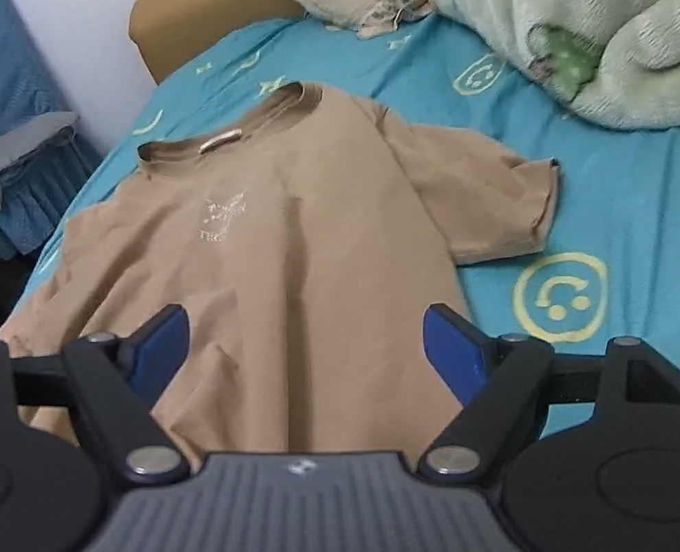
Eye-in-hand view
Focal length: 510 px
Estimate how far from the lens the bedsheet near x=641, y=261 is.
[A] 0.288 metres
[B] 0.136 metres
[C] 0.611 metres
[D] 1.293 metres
[A]
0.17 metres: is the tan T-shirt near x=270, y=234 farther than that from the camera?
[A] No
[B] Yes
[B]
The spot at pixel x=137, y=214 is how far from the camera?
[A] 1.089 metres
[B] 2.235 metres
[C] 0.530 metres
[C]
